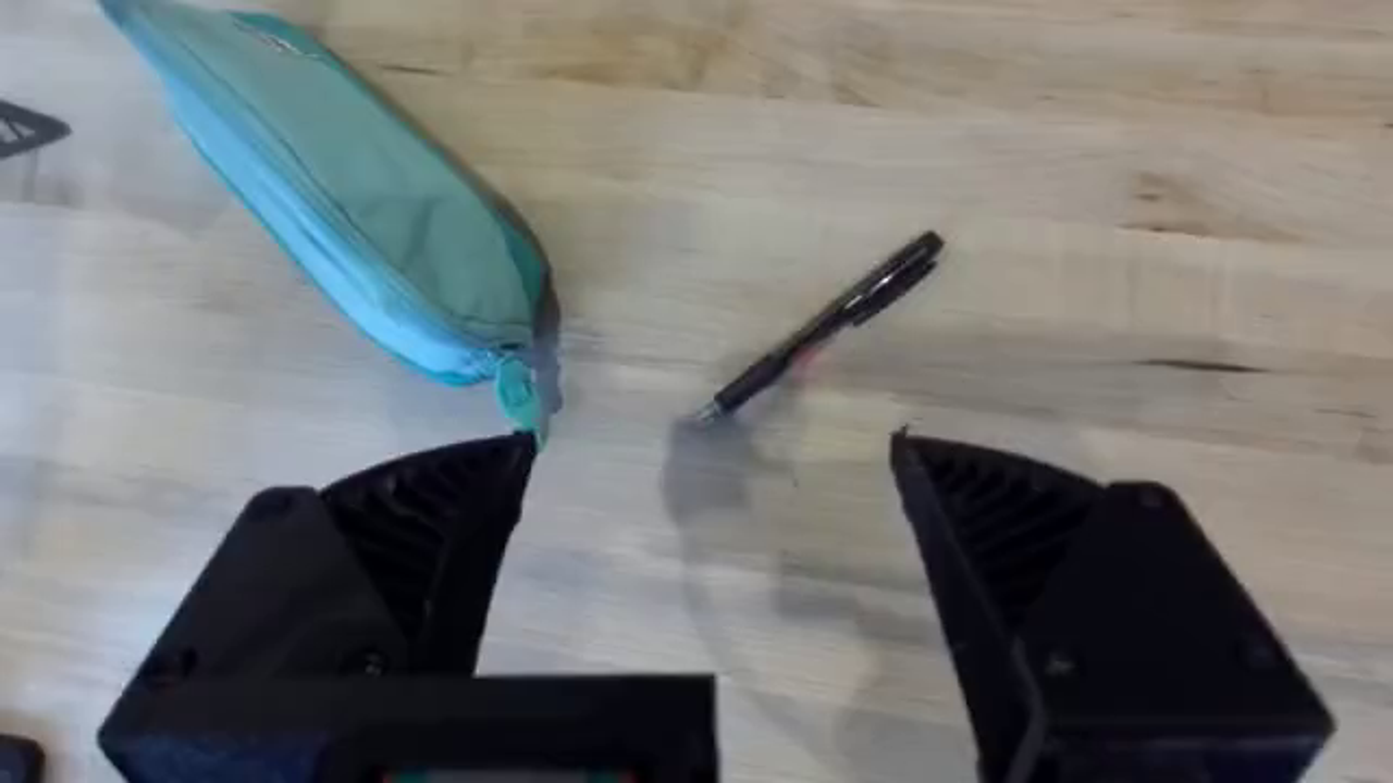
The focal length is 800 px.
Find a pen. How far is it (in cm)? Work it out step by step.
Location: (828, 327)
Edge pixels: (705, 418), (944, 239)
Apparent span = √((944 - 705)² + (418 - 239)²) = 299 px
True span ≈ 13.8 cm
Depth = focal length · true span / apparent span = 800 · 13.8 / 299 = 36.9 cm
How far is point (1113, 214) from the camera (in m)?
0.363
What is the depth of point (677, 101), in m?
0.390
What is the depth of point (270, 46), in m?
0.361
